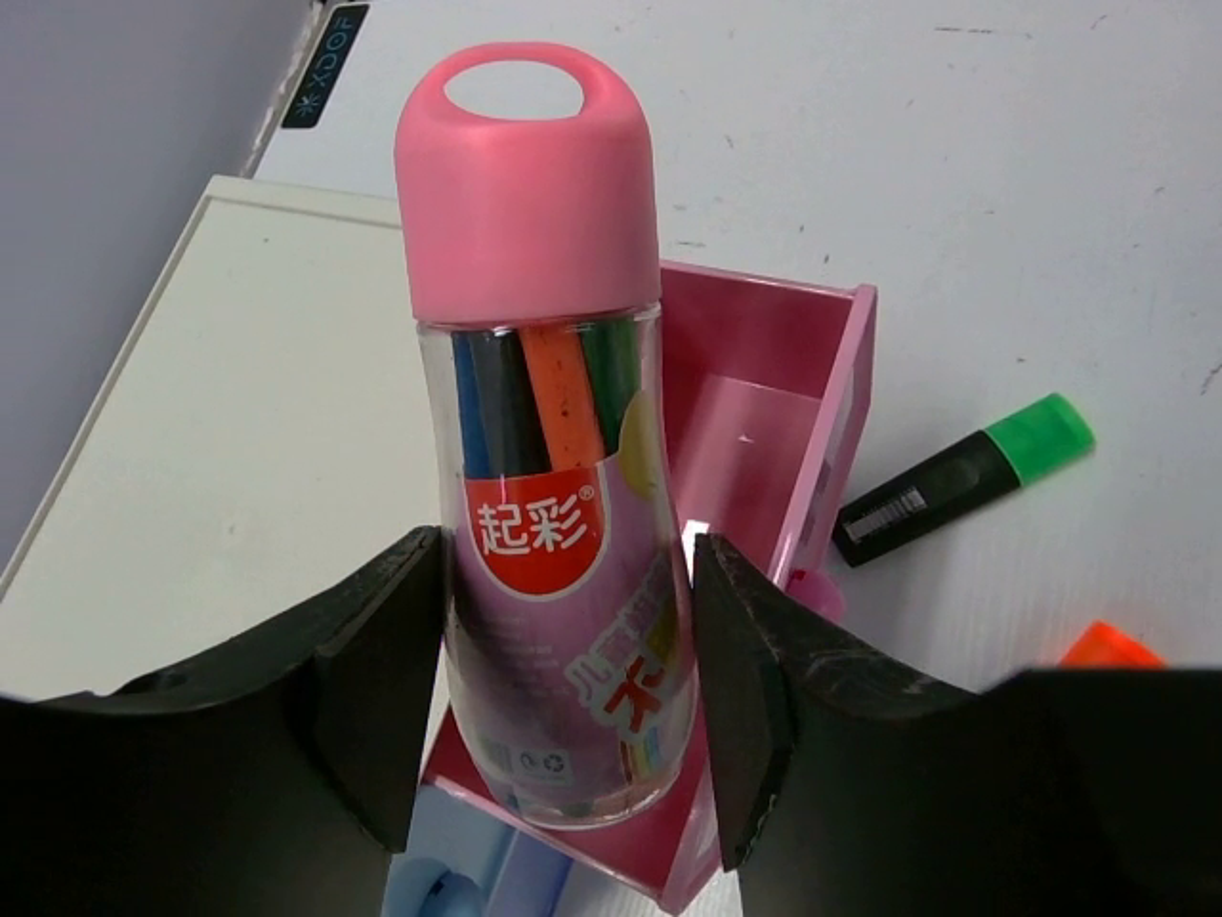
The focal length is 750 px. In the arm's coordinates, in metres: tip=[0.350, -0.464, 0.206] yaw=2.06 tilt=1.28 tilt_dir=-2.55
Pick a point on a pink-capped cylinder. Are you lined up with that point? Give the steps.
Pink-capped cylinder: at (527, 214)
Spot straight below the gripper: (569, 550)
Gap right in the image ≈ 0.013 m (measured in the arm's xy plane; from this camera angle, the point appears left of the landing spot)
Gap up in the image ≈ 0.034 m
Image right, in the arm's axes = (cos(yaw), sin(yaw)) = (cos(2.06), sin(2.06)) = (-0.470, 0.883)
Image up, in the arm's axes = (-sin(yaw), cos(yaw)) = (-0.883, -0.470)
Move = gap right × image right + gap up × image up = 0.013 × (-0.470, 0.883) + 0.034 × (-0.883, -0.470) = (-0.036, -0.005) m
New position = tip + move = (0.350, -0.464) + (-0.036, -0.005) = (0.314, -0.469) m
Length of the move = √((-0.036)² + (-0.005)²) = 0.036 m
Lined up (within 0.02 m)? 0.036 ≥ 0.02, so no
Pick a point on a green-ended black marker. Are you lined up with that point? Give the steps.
Green-ended black marker: at (1041, 438)
Spot straight below the gripper: (569, 550)
Gap right in the image ≈ 0.133 m
Gap up in the image ≈ 0.078 m
Image right, in the arm's axes = (cos(yaw), sin(yaw)) = (cos(2.06), sin(2.06)) = (-0.470, 0.883)
Image up, in the arm's axes = (-sin(yaw), cos(yaw)) = (-0.883, -0.470)
Move = gap right × image right + gap up × image up = 0.133 × (-0.470, 0.883) + 0.078 × (-0.883, -0.470) = (-0.131, 0.081) m
New position = tip + move = (0.350, -0.464) + (-0.131, 0.081) = (0.219, -0.383) m
Length of the move = √((-0.131)² + 0.081²) = 0.154 m
Lined up (within 0.02 m)? 0.154 ≥ 0.02, so no
